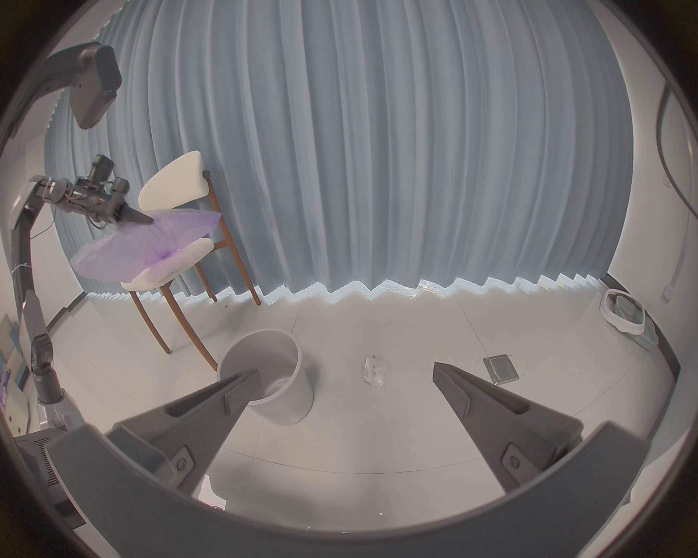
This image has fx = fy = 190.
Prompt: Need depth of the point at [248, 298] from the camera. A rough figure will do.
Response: 1.07 meters

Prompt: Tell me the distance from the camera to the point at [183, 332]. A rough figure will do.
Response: 0.83 meters

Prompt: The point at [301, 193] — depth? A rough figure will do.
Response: 0.79 meters

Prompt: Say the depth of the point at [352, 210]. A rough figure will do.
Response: 0.82 meters

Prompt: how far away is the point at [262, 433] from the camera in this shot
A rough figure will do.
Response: 0.45 meters

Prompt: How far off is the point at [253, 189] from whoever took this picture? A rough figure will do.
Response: 0.76 meters

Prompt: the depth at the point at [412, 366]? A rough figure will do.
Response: 0.61 meters

